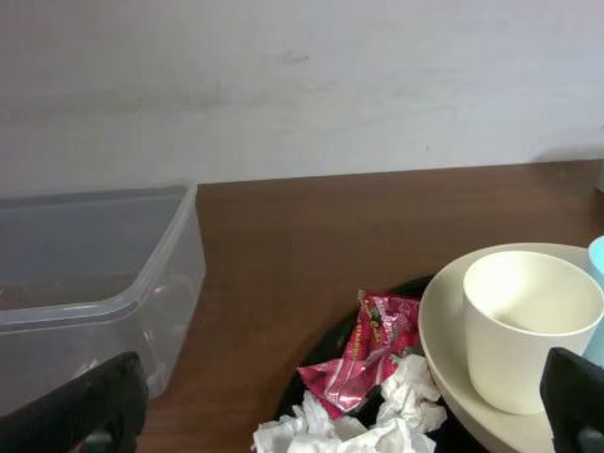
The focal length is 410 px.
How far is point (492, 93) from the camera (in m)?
0.59
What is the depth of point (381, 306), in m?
0.31
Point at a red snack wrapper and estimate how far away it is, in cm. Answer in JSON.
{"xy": [339, 379], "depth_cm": 27.2}
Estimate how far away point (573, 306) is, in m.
0.25
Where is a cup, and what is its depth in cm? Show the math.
Location: (535, 302)
Edge pixels: (479, 394), (554, 257)
Apparent span = √((554 − 479)² + (394 − 257)²) = 156 px
Physical span ≈ 10.0 cm
Depth = focal length × physical span / apparent span = 410 × 10.0 / 156 = 26.3 cm
